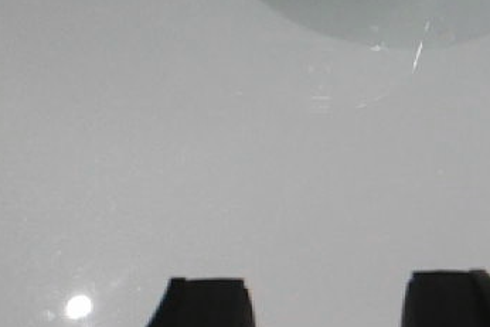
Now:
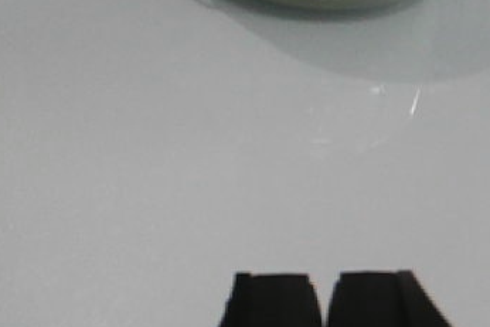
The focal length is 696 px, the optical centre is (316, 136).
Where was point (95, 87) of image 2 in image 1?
[88, 55]
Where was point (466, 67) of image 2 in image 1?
[469, 33]
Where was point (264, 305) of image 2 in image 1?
on the gripper
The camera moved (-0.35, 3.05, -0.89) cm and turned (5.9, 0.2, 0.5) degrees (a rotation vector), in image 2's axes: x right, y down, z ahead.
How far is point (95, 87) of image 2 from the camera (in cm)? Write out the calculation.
In image 1: (88, 55)
Lens distortion: small
Corrected for the turn = (88, 55) rotated by (-5.9, -0.2, -0.5) degrees = (86, 129)
Shift in y = 129 - 87 = 42 px
Pixels from centre = 129 - 136 = -7 px
Depth = (focal length * move down - pixels from centre * move ahead) / shift = (696 * 3.05 - (-7) * (-0.89)) / 42 = (2122.8 - 6.23) / 42 = 2116.57 / 42 = 50.4 cm
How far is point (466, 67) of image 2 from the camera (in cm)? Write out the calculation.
In image 1: (469, 33)
Lens distortion: small
Corrected for the turn = (469, 33) rotated by (-5.9, -0.2, -0.5) degrees = (464, 104)
Shift in y = 104 - 67 = 37 px
Pixels from centre = 104 - 136 = -32 px
Depth = (focal length * move down - pixels from centre * move ahead) / shift = (696 * 3.05 - (-32) * (-0.89)) / 37 = (2122.8 - 28.48) / 37 = 2094.32 / 37 = 56.6 cm
